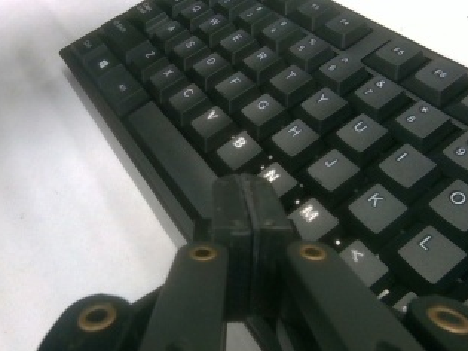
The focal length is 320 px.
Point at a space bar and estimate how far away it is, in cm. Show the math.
Pixel: (187, 174)
Edge pixels: (159, 173), (192, 148)
Span in the image = √((192 − 159)² + (173 − 148)²) = 41 px
Actual span ≈ 1.7 cm
Depth = focal length × actual span ÷ span in the image = 320 × 1.7 ÷ 41 = 13.3 cm
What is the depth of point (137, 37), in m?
0.173
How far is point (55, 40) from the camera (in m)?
0.220
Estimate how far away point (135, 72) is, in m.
0.163
